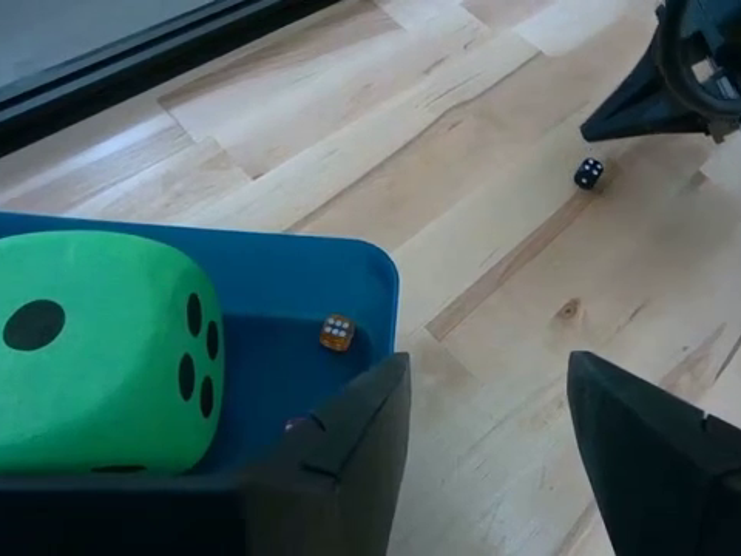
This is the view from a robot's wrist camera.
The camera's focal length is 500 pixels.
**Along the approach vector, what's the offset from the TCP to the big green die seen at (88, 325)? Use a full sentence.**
Along the gripper's pointing direction, the big green die seen at (88, 325) lies ahead of the fingertips by 5 centimeters.

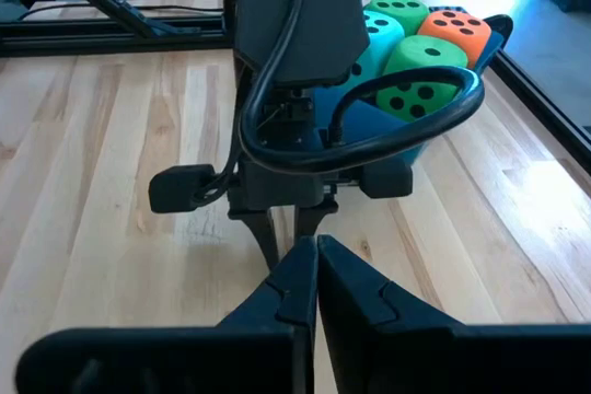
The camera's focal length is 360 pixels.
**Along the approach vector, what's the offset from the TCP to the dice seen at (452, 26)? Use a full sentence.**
Along the gripper's pointing direction, the dice seen at (452, 26) lies ahead of the fingertips by 38 centimeters.

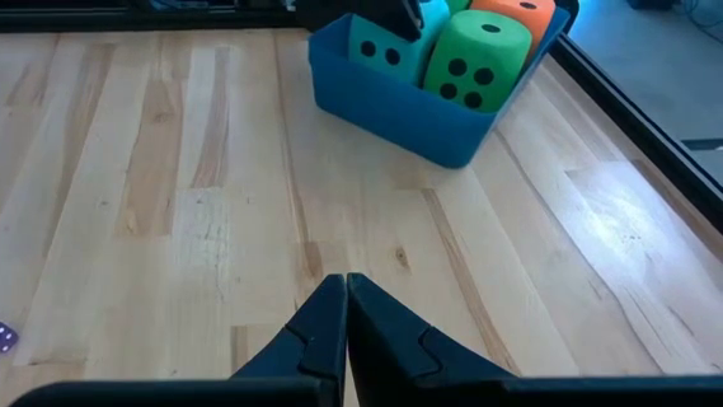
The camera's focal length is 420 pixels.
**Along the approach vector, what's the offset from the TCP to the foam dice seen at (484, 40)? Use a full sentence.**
Along the gripper's pointing direction, the foam dice seen at (484, 40) lies ahead of the fingertips by 31 centimeters.

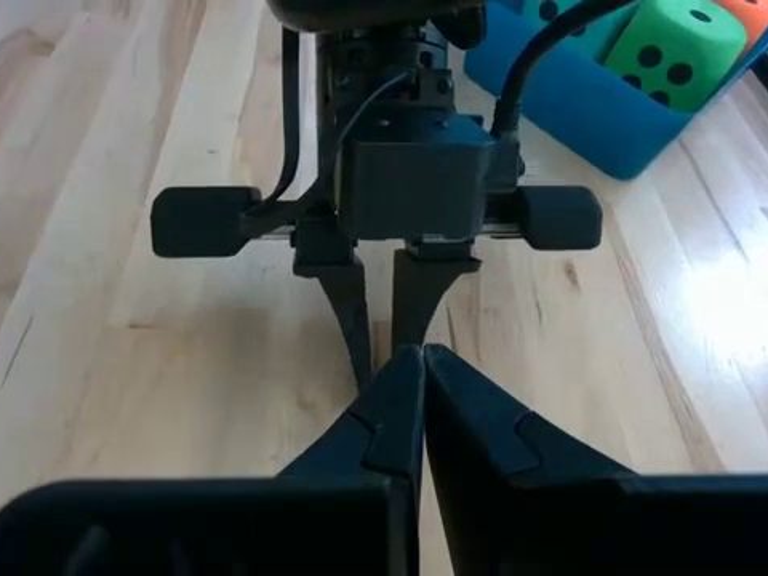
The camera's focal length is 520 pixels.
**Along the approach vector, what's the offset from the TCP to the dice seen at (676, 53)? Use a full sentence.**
Along the gripper's pointing direction, the dice seen at (676, 53) lies ahead of the fingertips by 32 centimeters.

